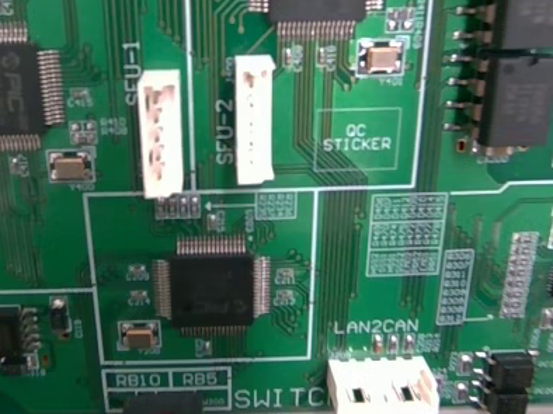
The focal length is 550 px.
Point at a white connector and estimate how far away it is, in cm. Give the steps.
Position in the image: (369, 388)
Opposite edges: (329, 390), (437, 386)
Span in pixels = sqrt((437 - 329)^2 + (390 - 386)^2) = 108 px
Actual span: about 1.3 cm
Distance = focal length * actual span / span in pixels = 550 * 1.3 / 108 = 6.6 cm
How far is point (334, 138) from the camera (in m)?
0.060
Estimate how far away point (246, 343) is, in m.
0.069
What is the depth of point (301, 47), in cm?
5.7
